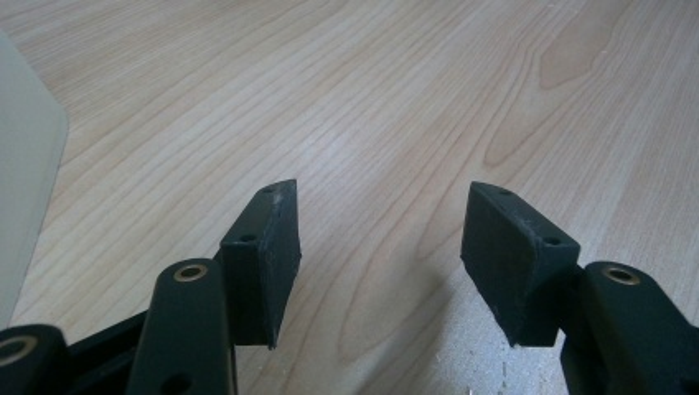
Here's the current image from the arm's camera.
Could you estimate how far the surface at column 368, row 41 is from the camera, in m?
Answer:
About 0.175 m.
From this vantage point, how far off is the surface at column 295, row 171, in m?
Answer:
About 0.133 m.
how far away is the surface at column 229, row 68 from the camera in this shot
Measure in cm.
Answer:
About 16.0 cm.
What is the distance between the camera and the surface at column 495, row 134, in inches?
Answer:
About 5.8 in.
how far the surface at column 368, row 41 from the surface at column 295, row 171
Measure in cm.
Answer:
About 8.4 cm.
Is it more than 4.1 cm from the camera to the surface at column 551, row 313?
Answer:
Yes.
